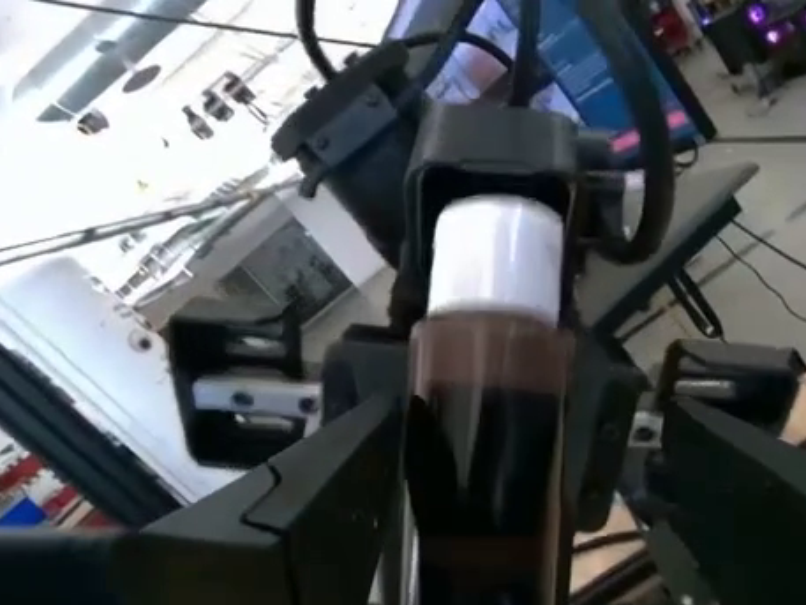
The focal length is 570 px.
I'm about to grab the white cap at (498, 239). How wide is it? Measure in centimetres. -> Something like 2.5 cm.
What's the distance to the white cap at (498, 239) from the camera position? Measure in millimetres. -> Maybe 110 mm.
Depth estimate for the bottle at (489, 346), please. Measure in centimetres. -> About 10.0 cm from the camera.
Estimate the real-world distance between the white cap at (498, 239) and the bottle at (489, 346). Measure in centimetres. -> Straight line: 2.2 cm.
